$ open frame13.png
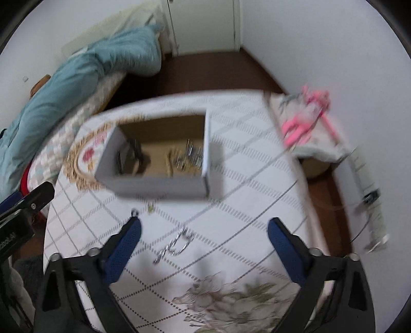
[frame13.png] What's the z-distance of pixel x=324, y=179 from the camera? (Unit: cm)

67.2 centimetres

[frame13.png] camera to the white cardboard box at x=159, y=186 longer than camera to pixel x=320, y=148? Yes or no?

No

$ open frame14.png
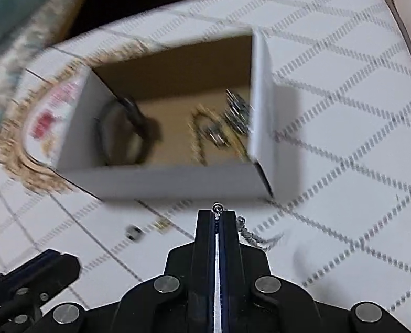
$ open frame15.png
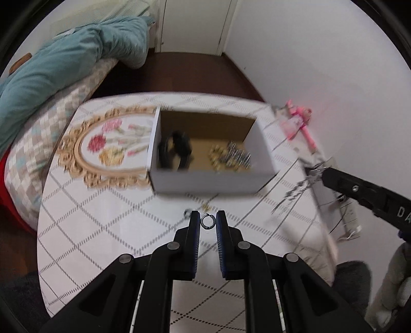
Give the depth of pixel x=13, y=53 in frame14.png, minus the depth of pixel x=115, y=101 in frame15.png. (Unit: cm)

19.9 centimetres

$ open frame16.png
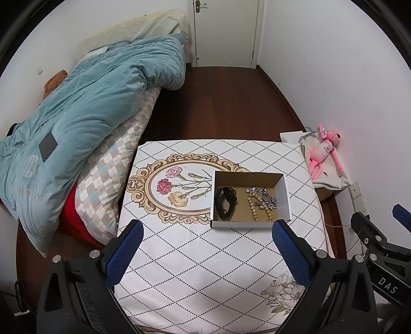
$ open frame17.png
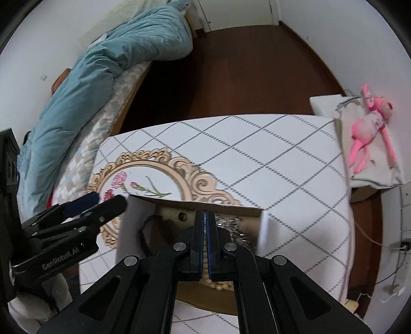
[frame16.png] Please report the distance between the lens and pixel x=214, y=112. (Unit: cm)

126.1 centimetres

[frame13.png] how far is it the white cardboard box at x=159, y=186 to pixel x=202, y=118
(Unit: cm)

13.0 centimetres

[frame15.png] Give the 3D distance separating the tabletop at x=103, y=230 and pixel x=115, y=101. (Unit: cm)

31.3 centimetres

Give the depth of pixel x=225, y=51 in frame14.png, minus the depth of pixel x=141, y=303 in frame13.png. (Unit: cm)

10.1 centimetres

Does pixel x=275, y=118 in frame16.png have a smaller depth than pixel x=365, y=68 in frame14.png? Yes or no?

No

